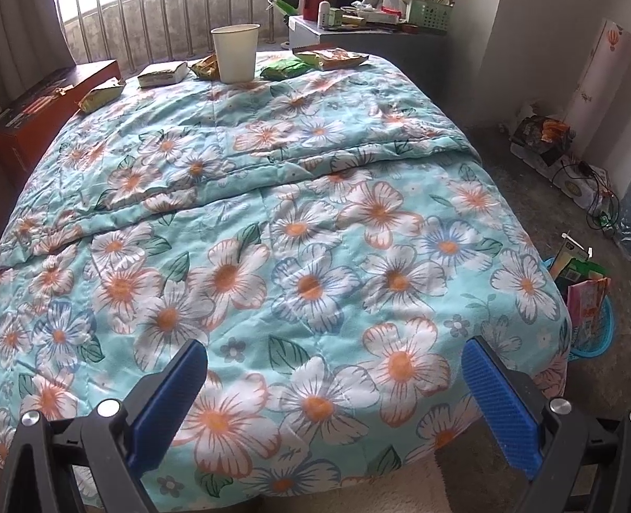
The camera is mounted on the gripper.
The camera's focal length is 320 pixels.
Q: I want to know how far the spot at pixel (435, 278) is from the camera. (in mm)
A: 236 mm.
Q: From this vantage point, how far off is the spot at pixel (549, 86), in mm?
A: 1181 mm.
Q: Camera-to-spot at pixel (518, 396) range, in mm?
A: 68 mm.
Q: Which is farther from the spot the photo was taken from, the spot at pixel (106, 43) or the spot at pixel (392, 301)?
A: The spot at pixel (106, 43).
